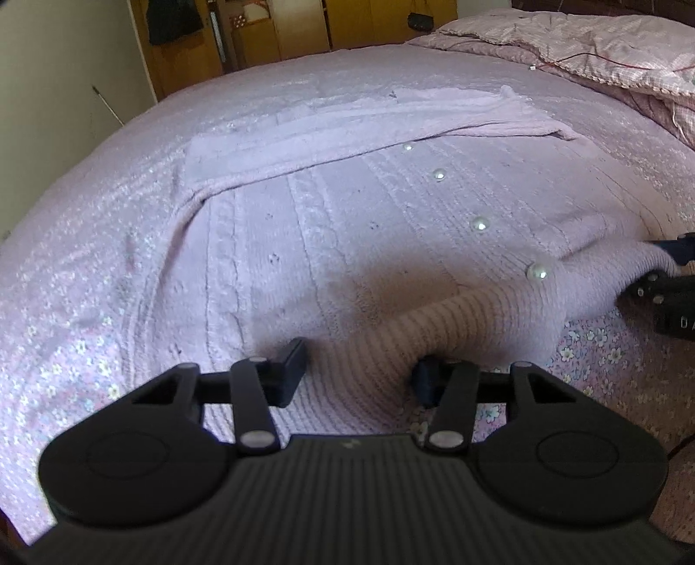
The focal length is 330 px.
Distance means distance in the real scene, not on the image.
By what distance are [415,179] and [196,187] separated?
0.211m

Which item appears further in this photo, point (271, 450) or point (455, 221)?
point (455, 221)

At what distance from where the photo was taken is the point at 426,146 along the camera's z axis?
0.299 meters

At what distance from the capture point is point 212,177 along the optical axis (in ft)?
0.982

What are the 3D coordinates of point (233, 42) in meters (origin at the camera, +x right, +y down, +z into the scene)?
(-1.131, -2.147, 2.380)

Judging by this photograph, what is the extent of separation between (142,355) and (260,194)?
0.166 meters

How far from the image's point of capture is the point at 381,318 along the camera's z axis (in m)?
0.159

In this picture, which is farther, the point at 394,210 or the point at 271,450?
the point at 394,210

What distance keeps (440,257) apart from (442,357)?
79 millimetres

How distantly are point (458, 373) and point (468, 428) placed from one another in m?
0.030

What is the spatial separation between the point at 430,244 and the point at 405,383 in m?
0.100

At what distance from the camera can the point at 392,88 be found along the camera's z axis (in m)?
0.514

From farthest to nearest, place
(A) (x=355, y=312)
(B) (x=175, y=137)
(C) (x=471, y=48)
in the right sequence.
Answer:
(C) (x=471, y=48) > (B) (x=175, y=137) > (A) (x=355, y=312)

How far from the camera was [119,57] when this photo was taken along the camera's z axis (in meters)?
1.961

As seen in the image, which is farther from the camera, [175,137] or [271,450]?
[175,137]

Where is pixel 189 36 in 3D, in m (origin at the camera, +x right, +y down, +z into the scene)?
(-1.622, -2.313, 2.298)

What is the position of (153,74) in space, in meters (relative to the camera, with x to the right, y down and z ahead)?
(-2.151, -2.100, 2.547)

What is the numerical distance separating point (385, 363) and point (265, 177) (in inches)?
9.01

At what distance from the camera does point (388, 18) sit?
86.59 inches

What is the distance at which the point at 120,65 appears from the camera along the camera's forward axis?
2.003 m

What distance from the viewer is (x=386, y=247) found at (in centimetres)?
19.6

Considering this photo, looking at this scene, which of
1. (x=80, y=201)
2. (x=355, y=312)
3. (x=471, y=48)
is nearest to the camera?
(x=355, y=312)

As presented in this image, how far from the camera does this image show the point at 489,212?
209mm
